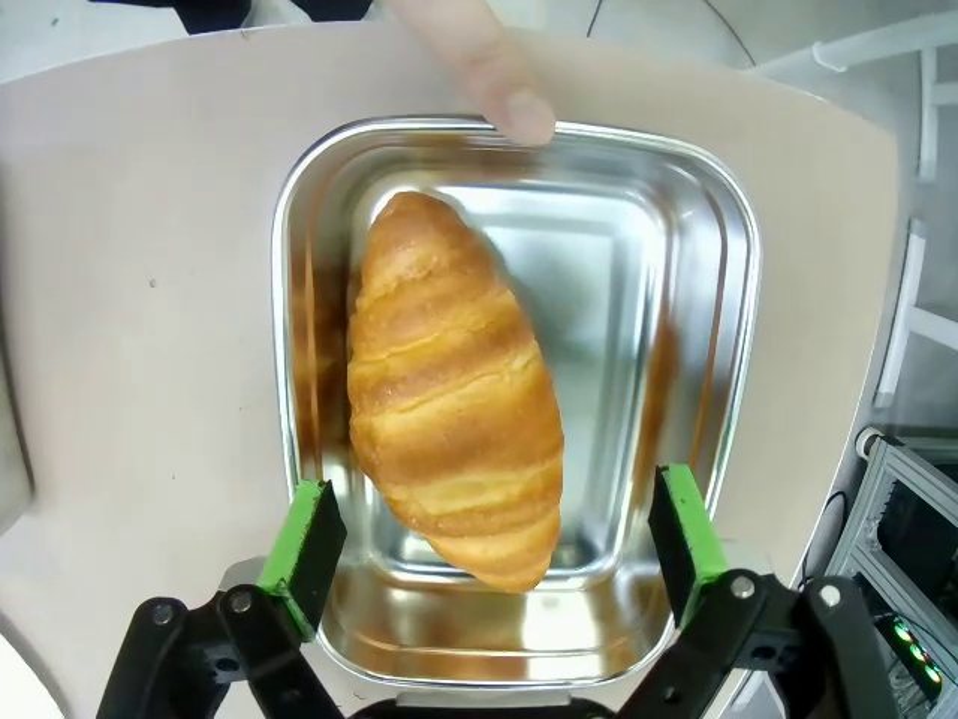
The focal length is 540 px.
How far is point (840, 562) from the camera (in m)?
1.14
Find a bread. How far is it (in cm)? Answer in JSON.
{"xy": [451, 390], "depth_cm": 15.3}
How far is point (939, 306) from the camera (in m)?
1.06
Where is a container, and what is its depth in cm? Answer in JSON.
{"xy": [704, 226], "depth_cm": 14.8}
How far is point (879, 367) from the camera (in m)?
1.10
